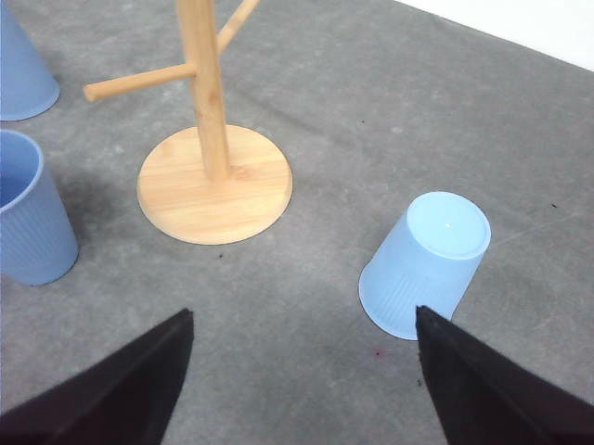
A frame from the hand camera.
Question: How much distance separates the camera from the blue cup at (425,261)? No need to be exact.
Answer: 0.28 meters

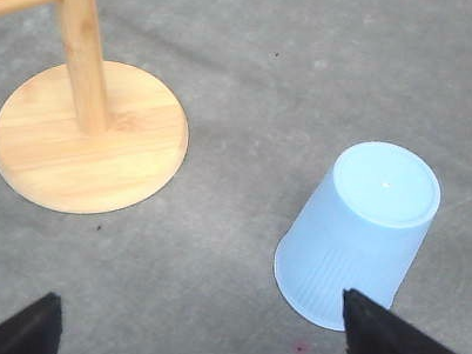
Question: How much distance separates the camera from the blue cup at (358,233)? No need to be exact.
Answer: 0.28 meters

